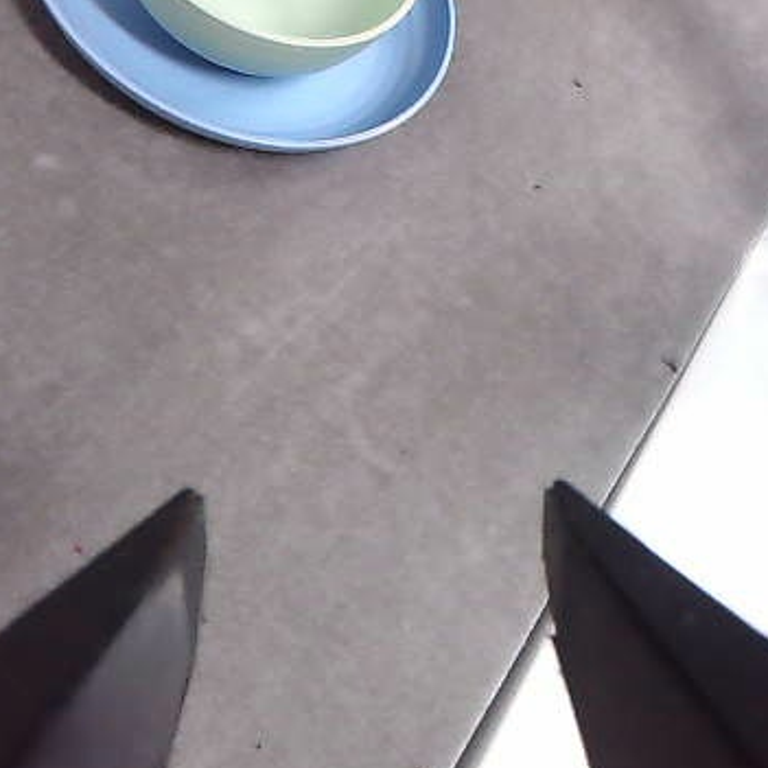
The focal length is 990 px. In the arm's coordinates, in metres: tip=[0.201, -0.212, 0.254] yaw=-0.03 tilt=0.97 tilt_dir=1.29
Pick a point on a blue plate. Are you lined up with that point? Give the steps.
Blue plate: pixel (344, 106)
Spot straight below the gripper: (131, 757)
Error right in the image ≈ 0.059 m
Error up in the image ≈ 0.269 m
Image right, in the arm's axes = (cos(yaw), sin(yaw)) = (cos(-0.03), sin(-0.03)) = (1.000, -0.030)
Image up, in the arm's axes = (-sin(yaw), cos(yaw)) = (0.030, 1.000)
Move = error right × image right + error up × image up = 0.059 × (1.000, -0.030) + 0.269 × (0.030, 1.000) = (0.067, 0.267) m
New position = tip + move = (0.201, -0.212) + (0.067, 0.267) = (0.268, 0.055) m
Distance to move = √(0.067² + 0.267²) = 0.275 m
Lined up (within 0.02 m)? 0.275 ≥ 0.02, so no
